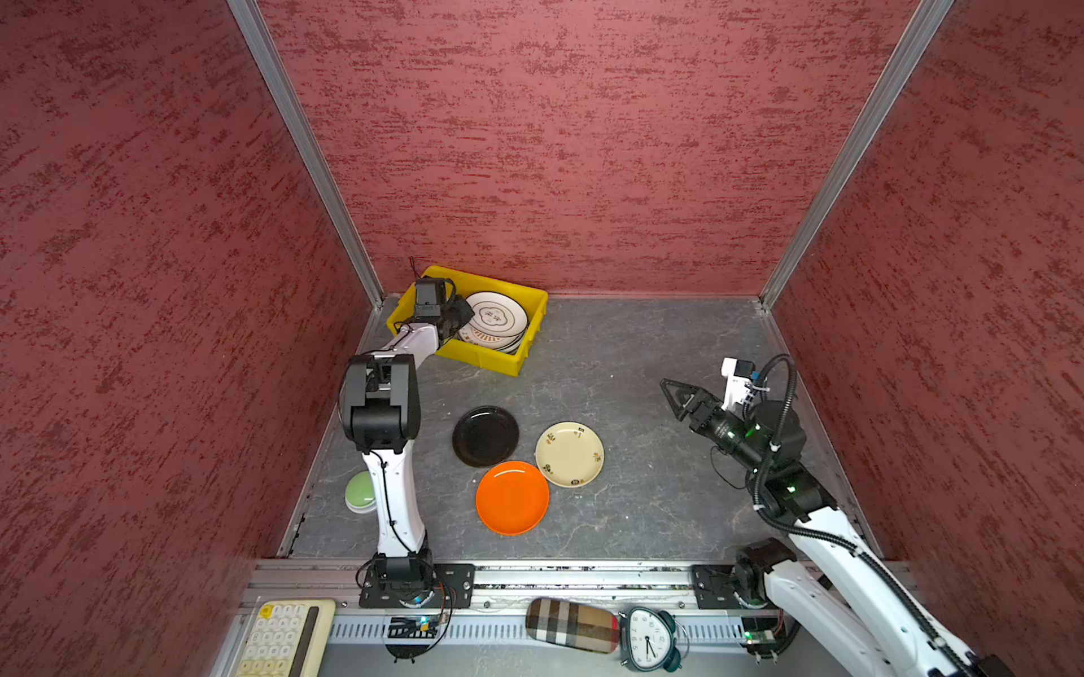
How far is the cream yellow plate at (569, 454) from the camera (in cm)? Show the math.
Edges: (569, 420), (569, 488)
Real span ≈ 15.1 cm
Span in pixels = 488 - 420 = 68 px
Focal length ≈ 410 px
Depth = focal length * real span / span in pixels = 410 * 15.1 / 68 = 91.0 cm
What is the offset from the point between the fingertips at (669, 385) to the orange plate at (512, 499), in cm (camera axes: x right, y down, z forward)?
-29.9, 24.5, 9.0
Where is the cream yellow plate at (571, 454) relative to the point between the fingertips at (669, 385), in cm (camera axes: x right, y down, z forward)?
-17.6, 17.4, 16.1
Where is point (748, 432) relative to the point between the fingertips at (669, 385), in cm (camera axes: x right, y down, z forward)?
7.3, 5.1, -15.2
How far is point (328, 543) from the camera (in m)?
0.800
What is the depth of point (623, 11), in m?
0.730
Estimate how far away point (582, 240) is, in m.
1.123
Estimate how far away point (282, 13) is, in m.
0.744
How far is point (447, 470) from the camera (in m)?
0.898
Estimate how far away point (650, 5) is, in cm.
72.4
